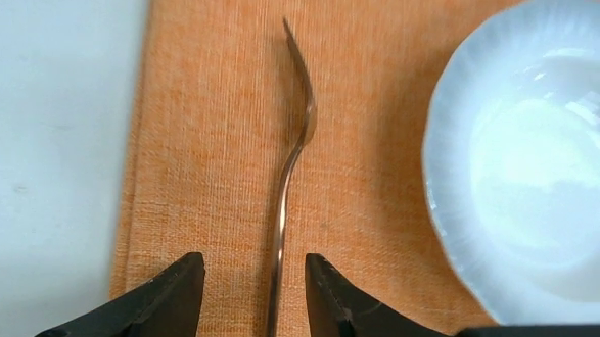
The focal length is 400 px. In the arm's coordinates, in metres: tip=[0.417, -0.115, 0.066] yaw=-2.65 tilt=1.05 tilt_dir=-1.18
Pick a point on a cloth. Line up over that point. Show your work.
Cloth: pixel (378, 31)
Spot straight below the gripper: (248, 265)
Error right in the picture ≈ 0.071 m
Error up in the picture ≈ 0.126 m
Picture right, in the arm's axes = (cos(yaw), sin(yaw)) = (cos(-2.65), sin(-2.65)) = (-0.882, -0.472)
Picture up, in the arm's axes = (-sin(yaw), cos(yaw)) = (0.472, -0.882)
Move = error right × picture right + error up × picture up = 0.071 × (-0.882, -0.472) + 0.126 × (0.472, -0.882) = (-0.003, -0.145) m
Goal = tip + move = (0.417, -0.115) + (-0.003, -0.145) = (0.414, -0.260) m
Length of the move = √((-0.003)² + (-0.145)²) = 0.145 m
Already lined up (within 0.02 m)? 0.145 ≥ 0.02, so no
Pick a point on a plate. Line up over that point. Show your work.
Plate: pixel (512, 140)
Spot straight below the gripper: (248, 265)
Error right in the picture ≈ 0.144 m
Error up in the picture ≈ 0.067 m
Picture right, in the arm's axes = (cos(yaw), sin(yaw)) = (cos(-2.65), sin(-2.65)) = (-0.882, -0.472)
Picture up, in the arm's axes = (-sin(yaw), cos(yaw)) = (0.472, -0.882)
Move = error right × picture right + error up × picture up = 0.144 × (-0.882, -0.472) + 0.067 × (0.472, -0.882) = (-0.095, -0.127) m
Goal = tip + move = (0.417, -0.115) + (-0.095, -0.127) = (0.322, -0.242) m
Length of the move = √((-0.095)² + (-0.127)²) = 0.159 m
Already lined up (within 0.02 m)? 0.159 ≥ 0.02, so no
